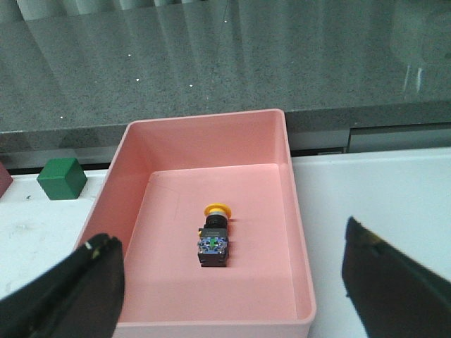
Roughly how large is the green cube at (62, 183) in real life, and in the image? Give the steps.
Real size: about 6.7 cm
Edge pixels: (61, 159), (63, 199)
Size in pixels = sqrt((63 - 61)^2 + (199 - 159)^2) = 40 px
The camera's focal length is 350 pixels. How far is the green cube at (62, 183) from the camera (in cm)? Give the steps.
Distance from the camera = focal length * real size / size in pixels = 350 * 6.7 / 40 = 58.6 cm
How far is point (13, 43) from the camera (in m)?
0.935
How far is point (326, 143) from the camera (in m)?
0.577
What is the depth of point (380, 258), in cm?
9.1
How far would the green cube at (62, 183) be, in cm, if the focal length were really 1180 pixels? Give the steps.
Distance from the camera = focal length * real size / size in pixels = 1180 * 6.7 / 40 = 197.7 cm
